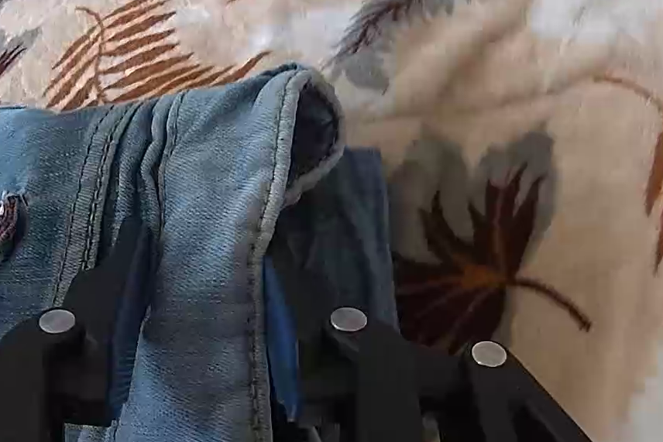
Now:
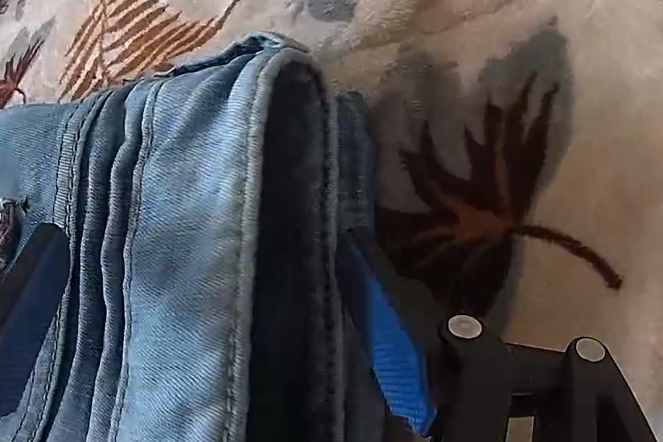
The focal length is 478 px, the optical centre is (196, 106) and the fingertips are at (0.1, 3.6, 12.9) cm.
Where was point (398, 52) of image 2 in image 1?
[420, 127]
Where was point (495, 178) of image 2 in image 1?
[492, 242]
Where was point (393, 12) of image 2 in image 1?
[418, 93]
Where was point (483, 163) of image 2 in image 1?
[484, 229]
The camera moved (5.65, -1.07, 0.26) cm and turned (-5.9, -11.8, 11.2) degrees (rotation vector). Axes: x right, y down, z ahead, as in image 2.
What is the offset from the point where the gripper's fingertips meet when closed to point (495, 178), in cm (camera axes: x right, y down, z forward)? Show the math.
In image 1: (492, 242)
Lens distortion: too large to triangulate
Estimated depth: about 12.4 cm
Right of the camera: about 9.1 cm
Down from the camera: about 2.2 cm
Offset = (right, down, depth) - fingertips = (9.1, 2.2, 12.4) - (0.1, 3.6, 12.9) = (9.0, -1.4, -0.5) cm
Between the fingers? no
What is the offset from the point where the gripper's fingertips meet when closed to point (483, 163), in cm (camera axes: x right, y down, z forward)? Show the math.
In image 1: (484, 229)
Lens distortion: too large to triangulate
Estimated depth: about 12.8 cm
Right of the camera: about 8.9 cm
Down from the camera: about 1.8 cm
Offset = (right, down, depth) - fingertips = (8.9, 1.8, 12.8) - (0.1, 3.6, 12.9) = (8.8, -1.8, -0.1) cm
Between the fingers? no
